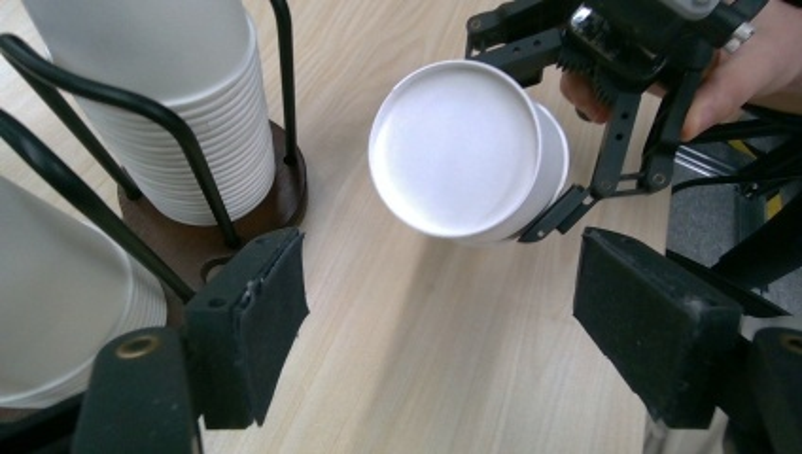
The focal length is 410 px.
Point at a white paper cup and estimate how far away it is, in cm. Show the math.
Location: (470, 146)
Opposite edges: (399, 218), (525, 92)
Size in the image = √((525 - 399)² + (218 - 92)²) = 178 px
Actual size ≈ 5.4 cm
Distance from the camera = focal length · actual size / size in the image = 410 · 5.4 / 178 = 12.4 cm
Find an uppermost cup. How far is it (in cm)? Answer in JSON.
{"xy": [190, 33], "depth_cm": 13.6}
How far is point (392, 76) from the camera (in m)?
0.33
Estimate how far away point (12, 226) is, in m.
0.12
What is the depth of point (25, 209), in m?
0.12
